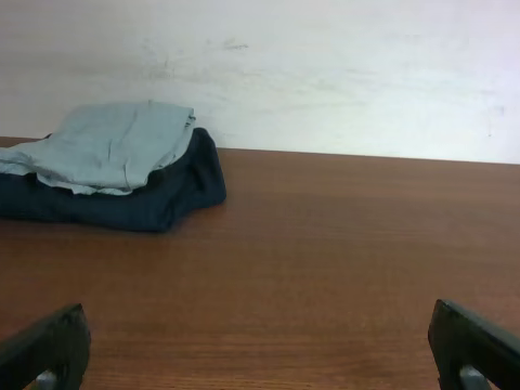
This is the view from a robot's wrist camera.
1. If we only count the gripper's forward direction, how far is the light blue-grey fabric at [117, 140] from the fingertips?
34.9 cm
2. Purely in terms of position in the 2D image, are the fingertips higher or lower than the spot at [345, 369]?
higher
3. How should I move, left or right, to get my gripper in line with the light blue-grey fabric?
left
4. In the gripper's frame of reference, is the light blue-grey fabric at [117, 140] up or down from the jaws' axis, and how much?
5.8 cm down
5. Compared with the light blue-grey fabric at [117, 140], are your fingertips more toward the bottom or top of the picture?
bottom
